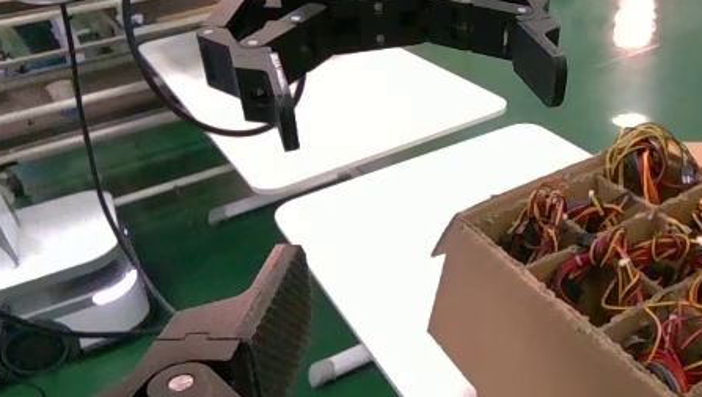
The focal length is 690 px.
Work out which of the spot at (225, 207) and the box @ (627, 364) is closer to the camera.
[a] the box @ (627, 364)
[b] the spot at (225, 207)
[a] the box @ (627, 364)
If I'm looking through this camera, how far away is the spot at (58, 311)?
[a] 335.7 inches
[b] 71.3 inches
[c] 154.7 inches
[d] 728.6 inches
[b] 71.3 inches
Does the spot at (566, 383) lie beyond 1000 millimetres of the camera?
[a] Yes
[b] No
[b] No
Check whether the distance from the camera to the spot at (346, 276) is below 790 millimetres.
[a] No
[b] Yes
[a] No
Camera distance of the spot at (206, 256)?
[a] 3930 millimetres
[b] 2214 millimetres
[b] 2214 millimetres
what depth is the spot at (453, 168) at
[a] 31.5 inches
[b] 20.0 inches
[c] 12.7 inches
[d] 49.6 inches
[d] 49.6 inches
